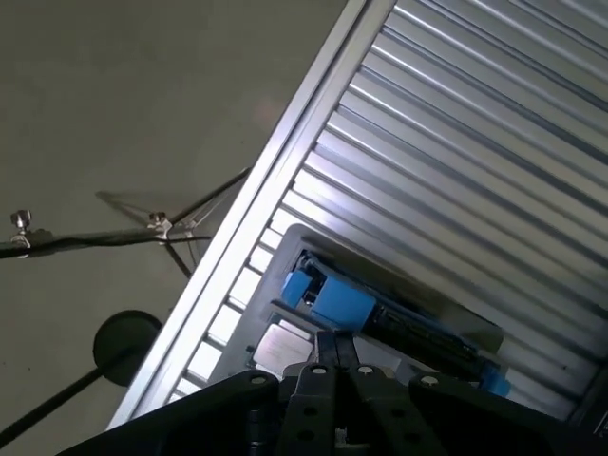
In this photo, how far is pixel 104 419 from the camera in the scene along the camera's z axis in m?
1.193

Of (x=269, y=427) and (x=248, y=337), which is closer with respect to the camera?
(x=269, y=427)

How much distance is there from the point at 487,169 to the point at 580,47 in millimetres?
137

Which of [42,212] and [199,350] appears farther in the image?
[42,212]

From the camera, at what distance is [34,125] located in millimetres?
1182

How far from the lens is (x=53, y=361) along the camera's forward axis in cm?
119.5

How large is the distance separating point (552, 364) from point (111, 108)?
1290 millimetres

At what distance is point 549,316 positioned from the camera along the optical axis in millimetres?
340

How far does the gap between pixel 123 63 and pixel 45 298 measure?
0.792m

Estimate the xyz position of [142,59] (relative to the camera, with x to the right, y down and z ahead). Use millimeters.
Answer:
(-508, -550, 1180)

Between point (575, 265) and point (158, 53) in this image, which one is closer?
point (575, 265)

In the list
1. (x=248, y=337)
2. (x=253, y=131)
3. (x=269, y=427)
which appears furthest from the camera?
(x=253, y=131)

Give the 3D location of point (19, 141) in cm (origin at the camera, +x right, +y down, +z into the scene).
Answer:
(-90.4, -29.3, 118.2)

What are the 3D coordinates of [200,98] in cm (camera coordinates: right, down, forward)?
(-32.2, -42.3, 117.5)

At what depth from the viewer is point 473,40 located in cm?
33.6

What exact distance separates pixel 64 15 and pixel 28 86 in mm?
254

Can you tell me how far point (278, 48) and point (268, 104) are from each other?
177 millimetres

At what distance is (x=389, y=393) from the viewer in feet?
0.339

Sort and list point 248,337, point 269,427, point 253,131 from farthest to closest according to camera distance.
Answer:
point 253,131 → point 248,337 → point 269,427

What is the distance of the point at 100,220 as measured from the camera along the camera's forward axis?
3.874ft

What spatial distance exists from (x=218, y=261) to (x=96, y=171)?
41.02 inches

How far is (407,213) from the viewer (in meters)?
0.340

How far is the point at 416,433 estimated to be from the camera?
0.085 meters
